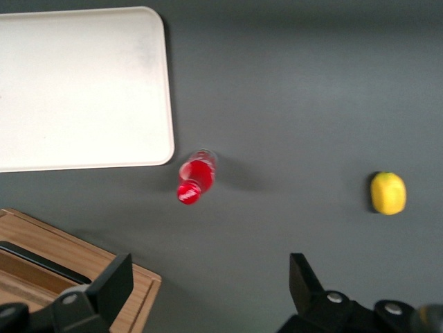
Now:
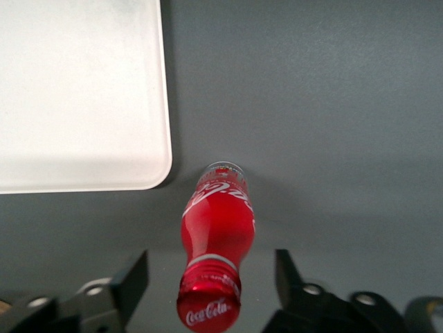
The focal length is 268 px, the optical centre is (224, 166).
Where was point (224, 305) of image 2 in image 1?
[194, 192]
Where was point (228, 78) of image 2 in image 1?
[204, 102]
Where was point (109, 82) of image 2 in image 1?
[138, 105]
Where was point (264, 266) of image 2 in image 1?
[229, 211]
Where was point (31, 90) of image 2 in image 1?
[94, 110]
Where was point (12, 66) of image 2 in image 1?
[84, 97]
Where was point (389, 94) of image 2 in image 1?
[296, 109]
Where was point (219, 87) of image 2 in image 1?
[199, 106]
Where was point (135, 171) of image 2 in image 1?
[153, 155]
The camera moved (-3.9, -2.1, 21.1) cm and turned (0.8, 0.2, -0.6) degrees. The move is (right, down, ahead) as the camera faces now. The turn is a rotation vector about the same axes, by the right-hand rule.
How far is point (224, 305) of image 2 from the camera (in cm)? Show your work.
Match in image 1: (194, 192)
Lens distortion: small
With the camera's turn undone = (194, 192) rotated by (-0.8, -0.2, 0.6) degrees = (193, 195)
Parallax in y = 195 - 305 = -110 px
Pixels from centre = 195 - 166 = 29 px
Depth = (focal length * move down - pixels from centre * move ahead) / parallax = (268 * (-2.1) - 29 * 21.1) / (-110) = (-562.8 - 611.9) / (-110) = -1174.7 / (-110) = 10.7 cm
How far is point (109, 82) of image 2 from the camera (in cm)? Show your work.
Match in image 1: (138, 105)
Lens distortion: small
With the camera's turn undone = (138, 105) rotated by (-0.8, -0.2, 0.6) degrees = (138, 108)
Parallax in x = 138 - 109 = 29 px
Pixels from centre = 138 - 224 = -86 px
Depth = (focal length * move right - pixels from centre * move ahead) / parallax = (268 * (-3.9) - (-86) * 21.1) / 29 = (-1045.2 - (-1814.6)) / 29 = 769.4 / 29 = 26.5 cm
